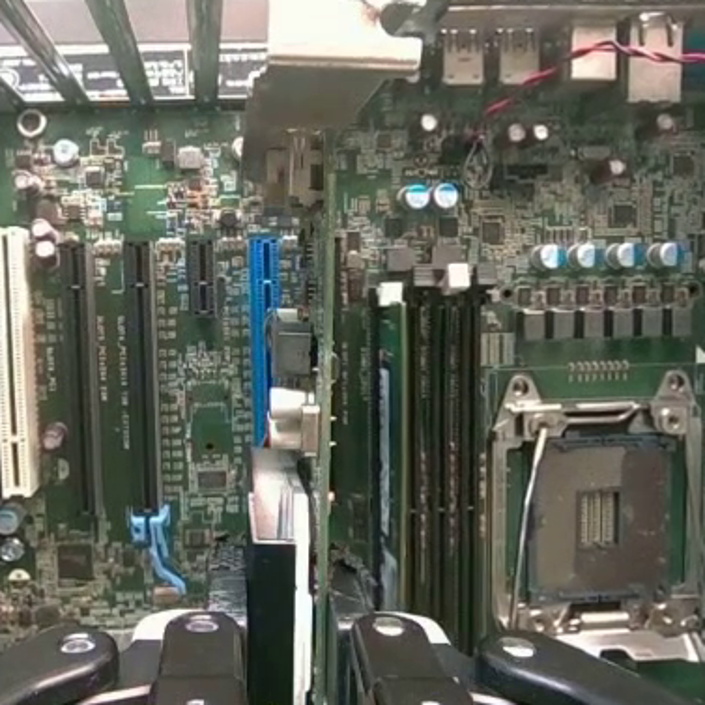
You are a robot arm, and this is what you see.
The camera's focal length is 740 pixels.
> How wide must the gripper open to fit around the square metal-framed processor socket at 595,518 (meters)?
0.076 m
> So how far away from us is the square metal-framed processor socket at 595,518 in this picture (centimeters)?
25.8 cm
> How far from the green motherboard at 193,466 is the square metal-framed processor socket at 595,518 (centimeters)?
14.3 cm
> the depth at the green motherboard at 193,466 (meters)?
0.252 m
